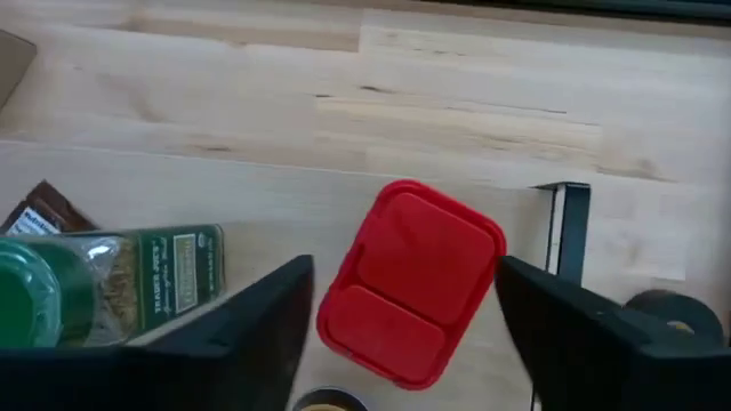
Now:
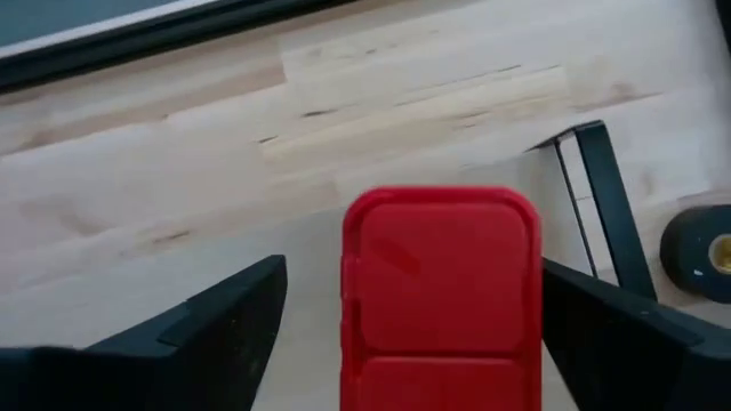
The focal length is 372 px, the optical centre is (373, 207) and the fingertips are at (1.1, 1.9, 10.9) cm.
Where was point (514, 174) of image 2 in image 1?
[513, 203]
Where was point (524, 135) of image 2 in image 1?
[540, 174]
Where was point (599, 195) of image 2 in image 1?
[564, 245]
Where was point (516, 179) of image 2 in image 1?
[512, 208]
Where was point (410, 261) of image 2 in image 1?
[411, 237]
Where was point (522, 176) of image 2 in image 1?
[519, 207]
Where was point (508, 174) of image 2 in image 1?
[509, 201]
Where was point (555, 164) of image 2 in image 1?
[547, 208]
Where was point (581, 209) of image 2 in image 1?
[552, 253]
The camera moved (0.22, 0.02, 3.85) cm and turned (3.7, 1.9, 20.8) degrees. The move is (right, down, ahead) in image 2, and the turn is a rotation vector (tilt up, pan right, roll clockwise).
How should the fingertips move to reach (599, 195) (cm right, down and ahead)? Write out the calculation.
In image 1: (564, 245)
Lens distortion: small
With the camera's turn undone = (564, 245) rotated by (-3.7, -1.9, -20.8) degrees = (555, 201)
Disparity in x = 555 - 599 = -44 px
Pixels from centre = 555 - 373 = 182 px
Depth = (focal length * move right - pixels from centre * move ahead) / disparity = (372 * 0.22 - 182 * 3.85) / (-44) = (81.84 - 700.7) / (-44) = -618.86 / (-44) = 14.1 cm
Right of the camera = (x - centre x) * depth / focal length = (599 - 373) * 14.1 / 372 = 8.6 cm
Down from the camera = (y - centre y) * depth / focal length = (195 - 207) * 14.1 / 372 = -0.5 cm
From the fingertips = (right, down, depth) - fingertips = (8.6, -0.5, 14.1) - (1.1, 1.9, 10.9) = (7.5, -2.4, 3.2) cm
Would closing now pinch that exact spot? no
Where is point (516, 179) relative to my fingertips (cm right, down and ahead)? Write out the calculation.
In image 1: (512, 208)
Lens distortion: small
With the camera's turn undone = (512, 208) rotated by (-3.7, -1.9, -20.8) degrees = (494, 185)
Disparity in x = 494 - 516 = -22 px
Pixels from centre = 494 - 373 = 121 px
Depth = (focal length * move right - pixels from centre * move ahead) / disparity = (372 * 0.22 - 121 * 3.85) / (-22) = (81.84 - 465.85) / (-22) = -384.01 / (-22) = 17.5 cm
Right of the camera = (x - centre x) * depth / focal length = (516 - 373) * 17.5 / 372 = 6.7 cm
Down from the camera = (y - centre y) * depth / focal length = (179 - 207) * 17.5 / 372 = -1.3 cm
From the fingertips = (right, down, depth) - fingertips = (6.7, -1.3, 17.5) - (1.1, 1.9, 10.9) = (5.6, -3.2, 6.6) cm
Would closing now pinch that exact spot? no
